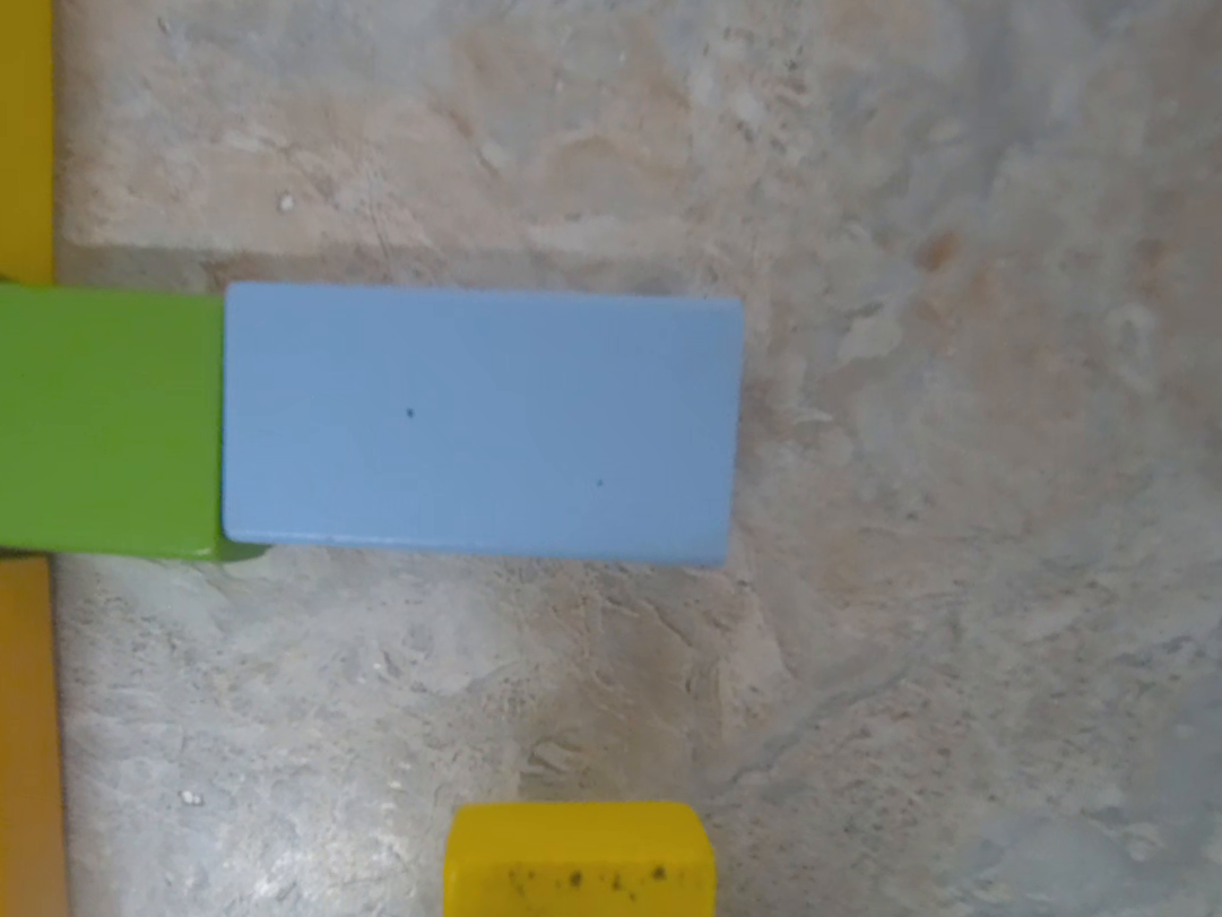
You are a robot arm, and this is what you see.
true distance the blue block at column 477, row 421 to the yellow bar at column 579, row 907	5 centimetres
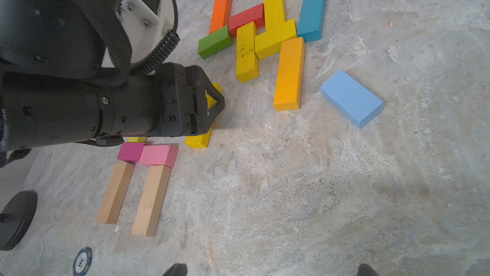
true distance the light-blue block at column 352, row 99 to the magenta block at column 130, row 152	34 centimetres
